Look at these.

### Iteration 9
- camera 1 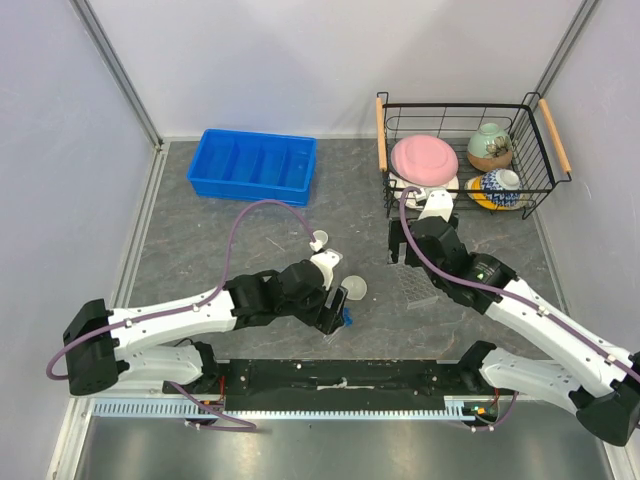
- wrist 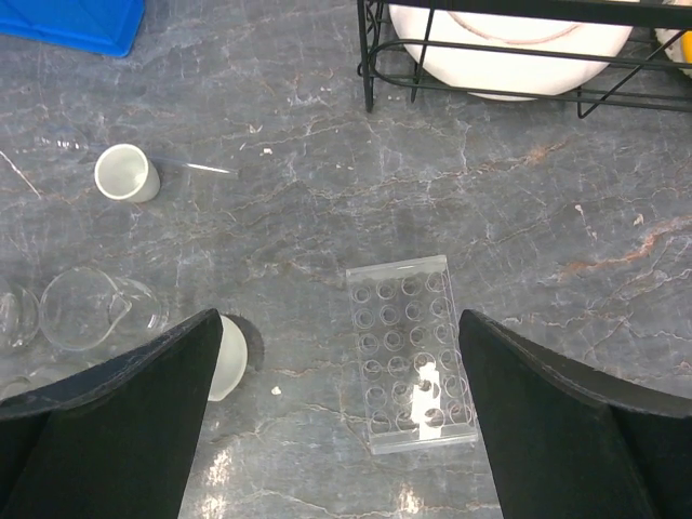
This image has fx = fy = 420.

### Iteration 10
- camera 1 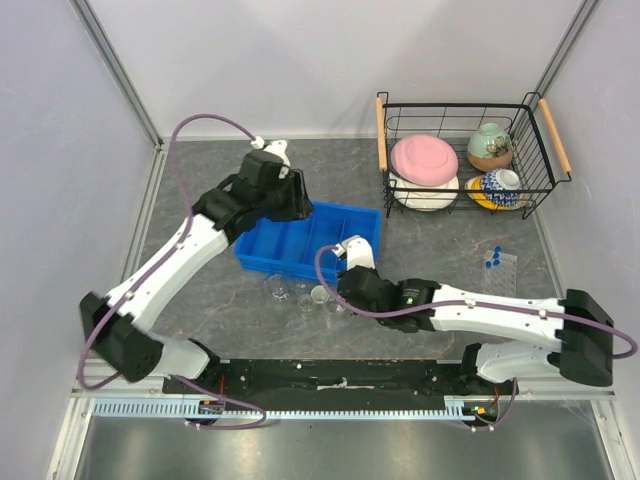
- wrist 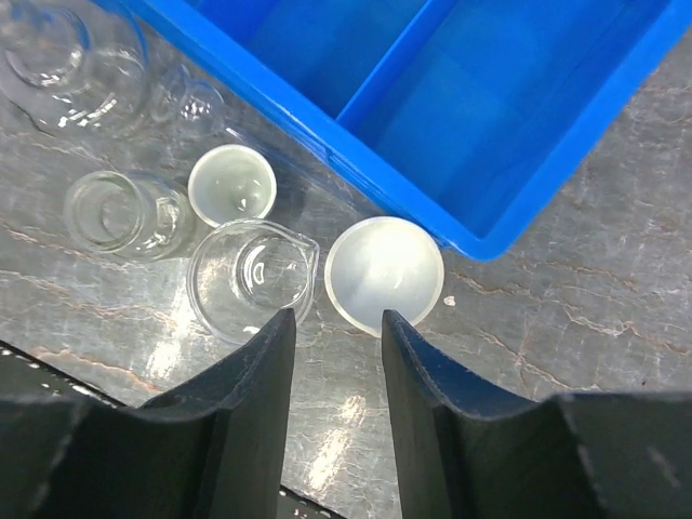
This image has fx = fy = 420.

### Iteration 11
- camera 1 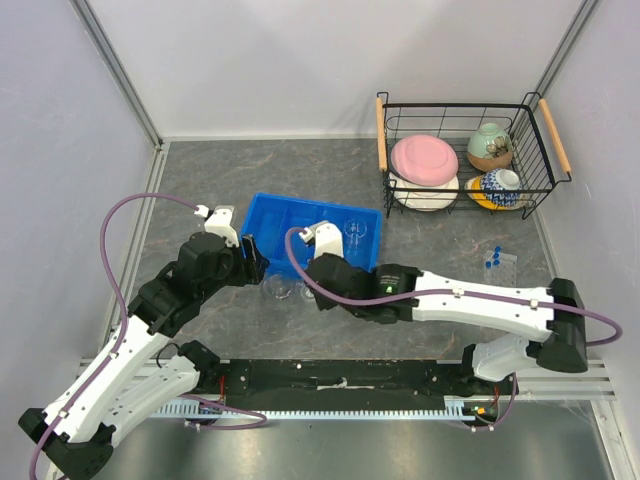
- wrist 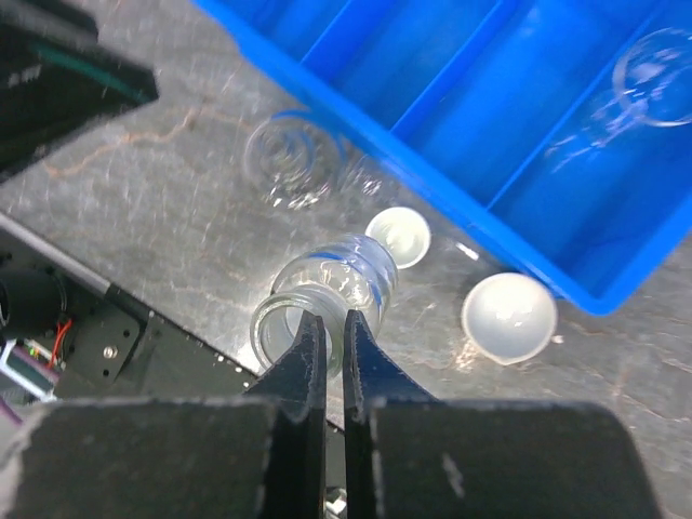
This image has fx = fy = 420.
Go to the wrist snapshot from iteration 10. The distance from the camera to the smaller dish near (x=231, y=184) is 0.248 meters.
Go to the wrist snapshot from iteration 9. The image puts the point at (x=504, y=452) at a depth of 0.108 meters.
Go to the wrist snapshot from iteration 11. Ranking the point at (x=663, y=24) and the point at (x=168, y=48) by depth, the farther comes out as the point at (x=168, y=48).
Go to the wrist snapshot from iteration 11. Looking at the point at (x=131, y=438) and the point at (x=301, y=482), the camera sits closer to the point at (x=131, y=438).
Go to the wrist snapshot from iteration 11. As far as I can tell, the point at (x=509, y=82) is 0.328 meters from the camera.
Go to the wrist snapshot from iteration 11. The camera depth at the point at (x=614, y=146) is 0.317 meters.
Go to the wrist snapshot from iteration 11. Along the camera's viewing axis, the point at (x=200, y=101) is 0.374 meters out.
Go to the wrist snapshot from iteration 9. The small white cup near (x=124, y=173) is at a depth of 0.347 meters.
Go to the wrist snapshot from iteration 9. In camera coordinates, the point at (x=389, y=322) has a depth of 0.338 meters.
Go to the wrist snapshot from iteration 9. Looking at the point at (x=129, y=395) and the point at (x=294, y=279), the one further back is the point at (x=294, y=279).
